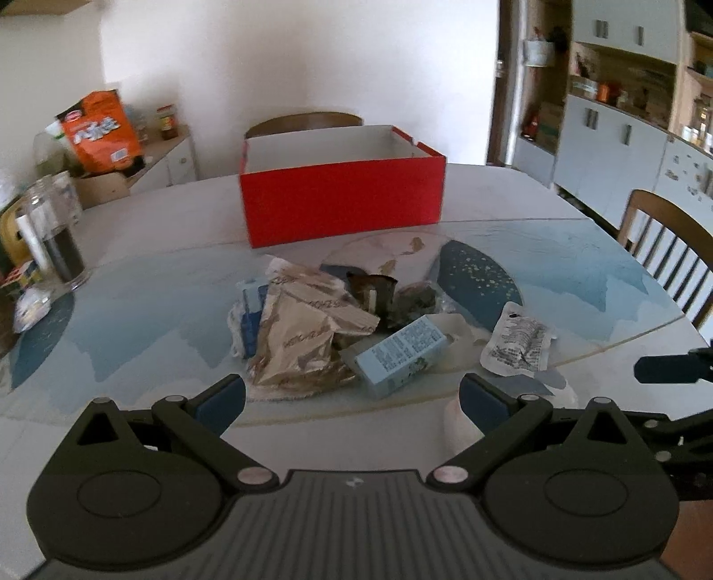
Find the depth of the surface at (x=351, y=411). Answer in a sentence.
The surface at (x=351, y=411) has a depth from the camera of 25.8 centimetres.
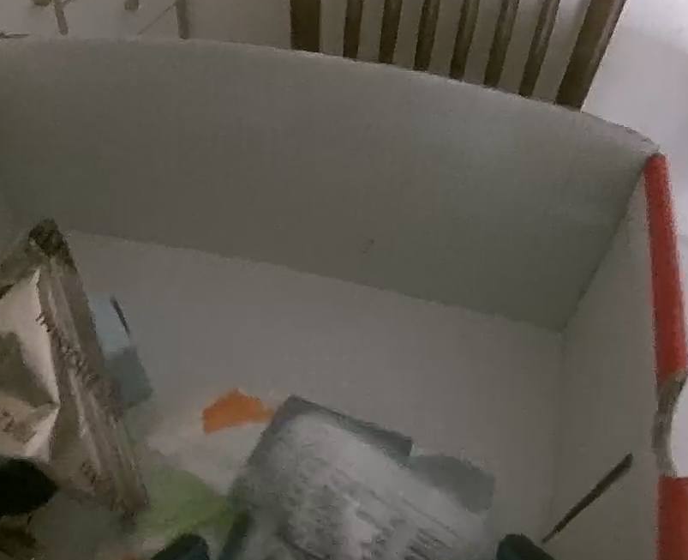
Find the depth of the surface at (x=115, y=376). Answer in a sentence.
The surface at (x=115, y=376) has a depth from the camera of 22.5 centimetres.
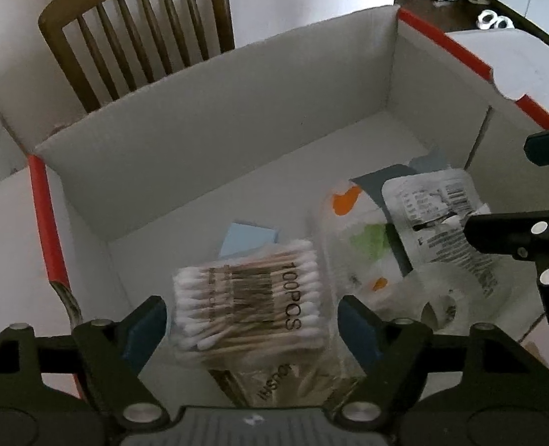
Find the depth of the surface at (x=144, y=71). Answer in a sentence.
The surface at (x=144, y=71) has a depth from the camera of 87.2 centimetres.
